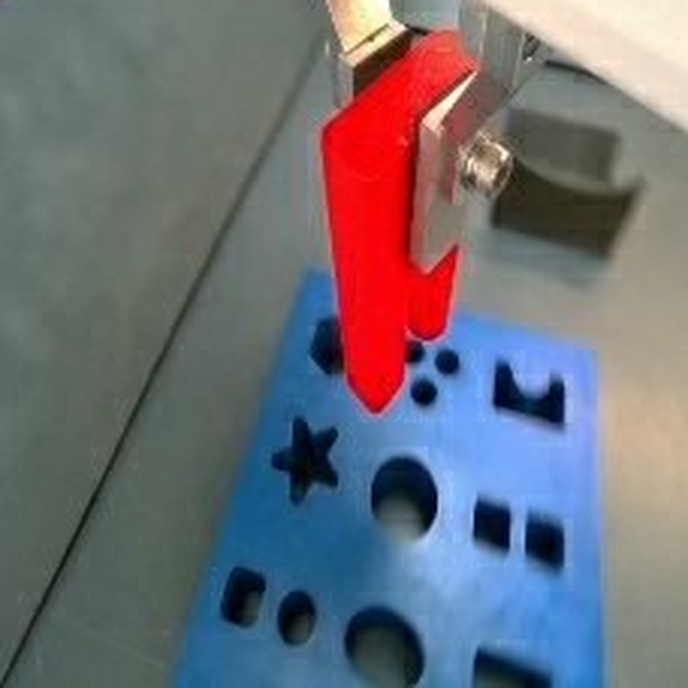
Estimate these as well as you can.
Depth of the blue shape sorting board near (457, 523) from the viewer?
29.2 cm
